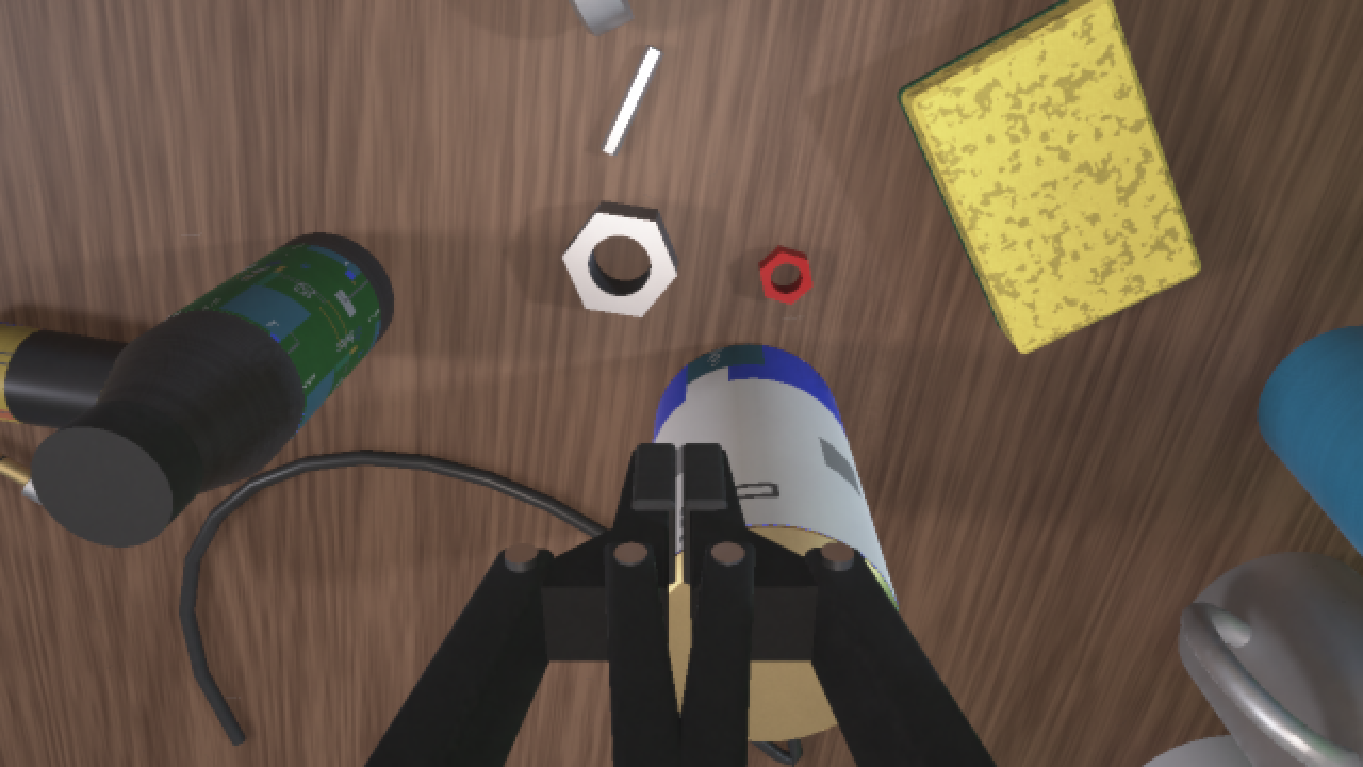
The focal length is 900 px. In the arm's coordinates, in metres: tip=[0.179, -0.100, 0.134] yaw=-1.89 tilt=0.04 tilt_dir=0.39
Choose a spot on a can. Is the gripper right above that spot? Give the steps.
Can: pixel (778, 499)
Going straight down, the gripper lands at: (691, 241)
Gap right in the image ≈ 0.022 m
Gap up in the image ≈ -0.035 m
Image right, in the arm's axes = (cos(yaw), sin(yaw)) = (cos(-1.89), sin(-1.89)) = (-0.314, -0.949)
Image up, in the arm's axes = (-sin(yaw), cos(yaw)) = (0.949, -0.314)
Move = gap right × image right + gap up × image up = 0.022 × (-0.314, -0.949) + (-0.035) × (0.949, -0.314) = (-0.040, -0.010) m
Goal = tip + move = (0.179, -0.100) + (-0.040, -0.010) = (0.139, -0.110) m
Length of the move = √((-0.040)² + (-0.010)²) = 0.041 m
Lined up (within 0.02 m)? 0.041 ≥ 0.02, so no
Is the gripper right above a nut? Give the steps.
Nut: pixel (612, 288)
Going straight down, the gripper lands at: (691, 241)
Gap right in the image ≈ -0.026 m
Gap up in the image ≈ -0.013 m
Image right, in the arm's axes = (cos(yaw), sin(yaw)) = (cos(-1.89), sin(-1.89)) = (-0.314, -0.949)
Image up, in the arm's axes = (-sin(yaw), cos(yaw)) = (0.949, -0.314)
Move = gap right × image right + gap up × image up = -0.026 × (-0.314, -0.949) + (-0.013) × (0.949, -0.314) = (-0.004, 0.029) m
Goal = tip + move = (0.179, -0.100) + (-0.004, 0.029) = (0.175, -0.071) m
Length of the move = √((-0.004)² + 0.029²) = 0.029 m
Lined up (within 0.02 m)? 0.029 ≥ 0.02, so no
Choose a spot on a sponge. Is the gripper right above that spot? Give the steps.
Sponge: pixel (1053, 173)
Going straight down, the gripper lands at: (691, 241)
Gap right in the image ≈ 0.106 m
Gap up in the image ≈ 0.028 m
Image right, in the arm's axes = (cos(yaw), sin(yaw)) = (cos(-1.89), sin(-1.89)) = (-0.314, -0.949)
Image up, in the arm's axes = (-sin(yaw), cos(yaw)) = (0.949, -0.314)
Move = gap right × image right + gap up × image up = 0.106 × (-0.314, -0.949) + 0.028 × (0.949, -0.314) = (-0.007, -0.109) m
Goal = tip + move = (0.179, -0.100) + (-0.007, -0.109) = (0.172, -0.209) m
Length of the move = √((-0.007)² + (-0.109)²) = 0.109 m
Lined up (within 0.02 m)? 0.109 ≥ 0.02, so no
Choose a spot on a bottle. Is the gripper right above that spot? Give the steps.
Bottle: pixel (214, 390)
Going straight down, the gripper lands at: (691, 241)
Gap right in the image ≈ -0.112 m
Gap up in the image ≈ -0.009 m
Image right, in the arm's axes = (cos(yaw), sin(yaw)) = (cos(-1.89), sin(-1.89)) = (-0.314, -0.949)
Image up, in the arm's axes = (-sin(yaw), cos(yaw)) = (0.949, -0.314)
Move = gap right × image right + gap up × image up = -0.112 × (-0.314, -0.949) + (-0.009) × (0.949, -0.314) = (0.027, 0.109) m
Goal = tip + move = (0.179, -0.100) + (0.027, 0.109) = (0.206, 0.009) m
Length of the move = √(0.027² + 0.109²) = 0.112 m
Lined up (within 0.02 m)? 0.112 ≥ 0.02, so no
